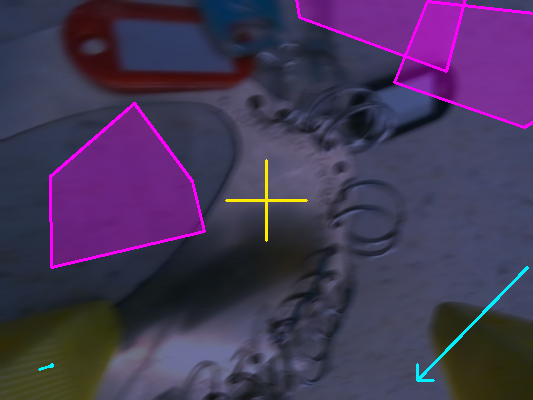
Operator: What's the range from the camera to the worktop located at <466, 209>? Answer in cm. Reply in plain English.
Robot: I'd say 13.9 cm.
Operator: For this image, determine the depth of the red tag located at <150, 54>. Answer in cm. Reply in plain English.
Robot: Around 8.5 cm.
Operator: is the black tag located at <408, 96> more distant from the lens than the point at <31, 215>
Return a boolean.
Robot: True
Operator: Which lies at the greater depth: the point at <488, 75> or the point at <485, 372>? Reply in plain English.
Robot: The point at <488, 75> lies farther out.
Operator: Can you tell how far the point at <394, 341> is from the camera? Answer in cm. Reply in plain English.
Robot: It's about 13.6 cm away.
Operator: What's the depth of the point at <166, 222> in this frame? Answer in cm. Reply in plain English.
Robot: It's about 9.5 cm away.
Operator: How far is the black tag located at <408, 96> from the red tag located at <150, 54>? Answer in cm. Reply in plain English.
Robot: Estimated: 8.9 cm.
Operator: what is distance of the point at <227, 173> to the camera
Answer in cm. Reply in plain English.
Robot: Close to 9.9 cm.
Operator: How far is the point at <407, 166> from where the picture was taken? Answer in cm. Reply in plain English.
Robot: Approximately 12.4 cm.
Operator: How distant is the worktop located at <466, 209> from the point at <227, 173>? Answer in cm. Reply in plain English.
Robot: Just about 10.7 cm.
